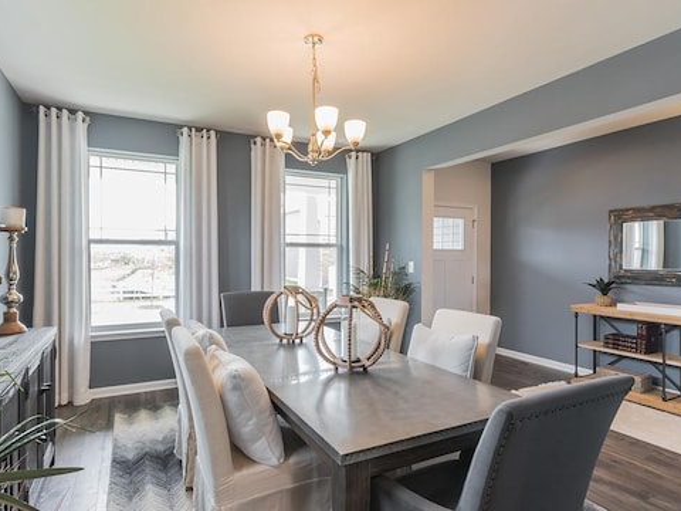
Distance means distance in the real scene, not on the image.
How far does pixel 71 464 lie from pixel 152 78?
8.95ft

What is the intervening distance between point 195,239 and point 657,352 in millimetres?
4537

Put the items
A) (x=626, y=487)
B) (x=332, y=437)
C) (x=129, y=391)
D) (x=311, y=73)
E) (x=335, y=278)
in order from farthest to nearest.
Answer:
(x=335, y=278)
(x=129, y=391)
(x=311, y=73)
(x=626, y=487)
(x=332, y=437)

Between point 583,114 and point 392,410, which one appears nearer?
point 392,410

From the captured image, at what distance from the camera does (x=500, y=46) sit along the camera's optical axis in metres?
2.66

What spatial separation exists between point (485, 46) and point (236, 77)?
5.67 ft

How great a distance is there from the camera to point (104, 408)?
3435 millimetres

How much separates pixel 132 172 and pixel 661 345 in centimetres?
532

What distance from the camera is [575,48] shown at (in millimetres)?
2711

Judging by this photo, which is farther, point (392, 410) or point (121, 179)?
point (121, 179)

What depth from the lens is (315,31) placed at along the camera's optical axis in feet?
7.89

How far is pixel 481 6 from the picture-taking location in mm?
2232

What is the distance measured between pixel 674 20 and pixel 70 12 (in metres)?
3.36

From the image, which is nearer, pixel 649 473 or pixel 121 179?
pixel 649 473

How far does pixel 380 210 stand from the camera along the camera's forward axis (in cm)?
523

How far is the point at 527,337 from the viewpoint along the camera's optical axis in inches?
209

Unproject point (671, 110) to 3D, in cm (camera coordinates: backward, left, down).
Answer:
(-386, -293, -129)

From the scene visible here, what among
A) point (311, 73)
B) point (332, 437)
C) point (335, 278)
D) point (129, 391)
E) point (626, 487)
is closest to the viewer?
point (332, 437)

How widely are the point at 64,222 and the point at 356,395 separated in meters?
3.22

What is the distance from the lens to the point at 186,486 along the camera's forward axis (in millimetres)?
2281

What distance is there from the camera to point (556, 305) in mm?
5013

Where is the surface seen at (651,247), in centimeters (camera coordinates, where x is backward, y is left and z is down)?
(-420, -301, -8)

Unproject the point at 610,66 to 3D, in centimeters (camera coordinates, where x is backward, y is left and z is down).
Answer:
(-285, -178, -126)
